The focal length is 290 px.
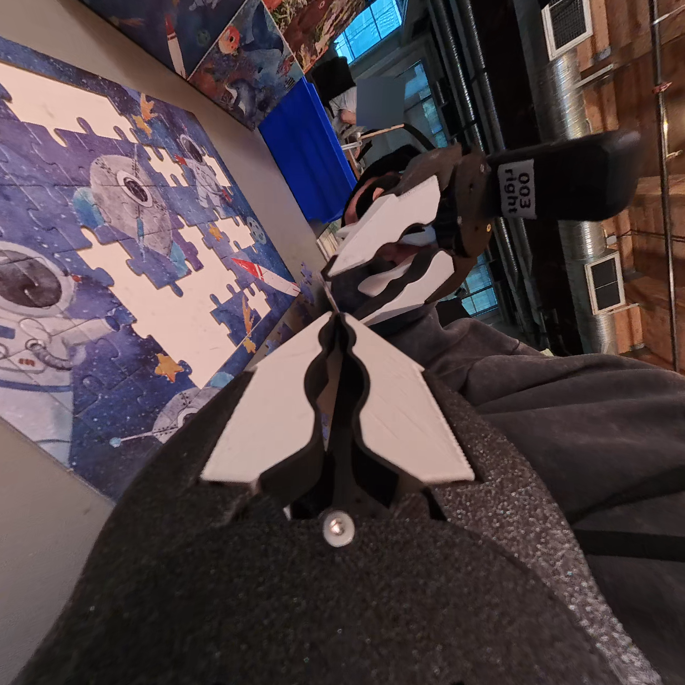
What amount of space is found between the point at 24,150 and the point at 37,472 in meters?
0.15

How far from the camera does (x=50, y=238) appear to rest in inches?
5.23

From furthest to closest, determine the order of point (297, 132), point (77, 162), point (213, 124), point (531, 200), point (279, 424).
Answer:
point (297, 132) → point (213, 124) → point (531, 200) → point (77, 162) → point (279, 424)

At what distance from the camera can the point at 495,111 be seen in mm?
4067

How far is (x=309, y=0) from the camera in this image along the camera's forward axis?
327 mm

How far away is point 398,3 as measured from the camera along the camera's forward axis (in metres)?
4.85

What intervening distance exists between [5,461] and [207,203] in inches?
9.24

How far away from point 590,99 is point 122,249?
4.75 metres

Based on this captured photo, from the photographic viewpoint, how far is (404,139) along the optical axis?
192.94 inches

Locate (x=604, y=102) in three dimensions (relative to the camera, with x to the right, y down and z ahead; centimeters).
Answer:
(277.7, -254.6, 304.6)

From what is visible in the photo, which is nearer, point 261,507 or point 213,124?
point 261,507

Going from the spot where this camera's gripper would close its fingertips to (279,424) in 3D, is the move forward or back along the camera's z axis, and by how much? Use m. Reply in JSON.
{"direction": "back", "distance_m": 0.077}

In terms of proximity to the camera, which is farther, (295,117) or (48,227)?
(295,117)

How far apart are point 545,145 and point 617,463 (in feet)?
0.86

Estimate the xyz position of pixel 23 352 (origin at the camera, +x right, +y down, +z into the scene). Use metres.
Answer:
(-0.121, 0.004, 0.109)

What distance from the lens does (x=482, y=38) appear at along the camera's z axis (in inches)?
150.43

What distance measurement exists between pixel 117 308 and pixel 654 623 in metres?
0.36

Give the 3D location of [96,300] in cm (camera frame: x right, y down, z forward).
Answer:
(-12.1, -2.1, 14.1)

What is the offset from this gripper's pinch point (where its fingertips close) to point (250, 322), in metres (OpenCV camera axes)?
(-0.081, -0.003, 0.100)

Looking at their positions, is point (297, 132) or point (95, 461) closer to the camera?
point (95, 461)

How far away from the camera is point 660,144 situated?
7.541 feet

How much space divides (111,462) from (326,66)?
140.61 inches

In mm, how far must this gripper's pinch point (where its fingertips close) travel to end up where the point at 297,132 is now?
473

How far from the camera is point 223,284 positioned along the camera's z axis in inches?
9.44

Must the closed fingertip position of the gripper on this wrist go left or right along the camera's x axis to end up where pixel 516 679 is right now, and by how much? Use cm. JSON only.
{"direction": "right", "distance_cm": 2.2}

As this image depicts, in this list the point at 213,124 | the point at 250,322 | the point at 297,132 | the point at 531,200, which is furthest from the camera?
the point at 297,132

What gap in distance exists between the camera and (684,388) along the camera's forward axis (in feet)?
0.93
